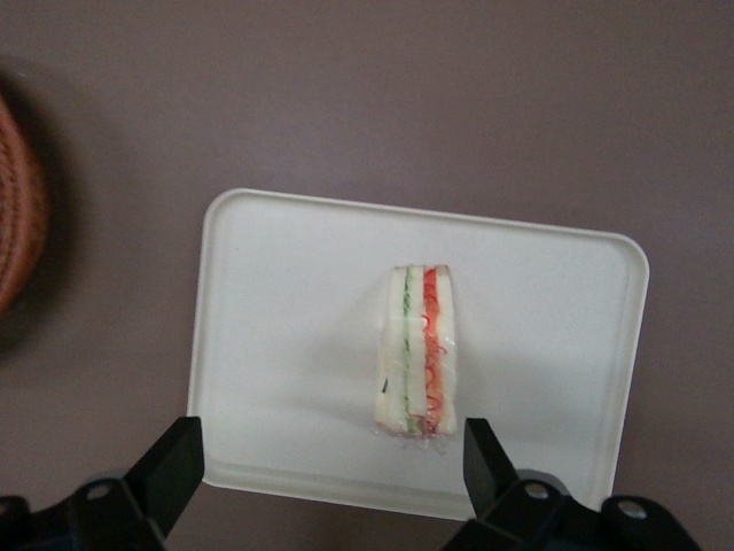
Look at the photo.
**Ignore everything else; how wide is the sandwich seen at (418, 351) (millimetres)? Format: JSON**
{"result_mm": 63}

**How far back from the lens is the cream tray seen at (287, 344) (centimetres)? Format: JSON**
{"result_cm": 39.0}

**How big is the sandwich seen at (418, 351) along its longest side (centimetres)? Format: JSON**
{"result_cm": 14.0}

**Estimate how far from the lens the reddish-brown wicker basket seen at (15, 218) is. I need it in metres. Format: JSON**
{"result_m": 0.340}

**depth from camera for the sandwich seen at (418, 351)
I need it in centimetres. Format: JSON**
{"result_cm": 35.4}

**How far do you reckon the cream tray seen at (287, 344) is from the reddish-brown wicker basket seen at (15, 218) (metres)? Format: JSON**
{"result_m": 0.231}

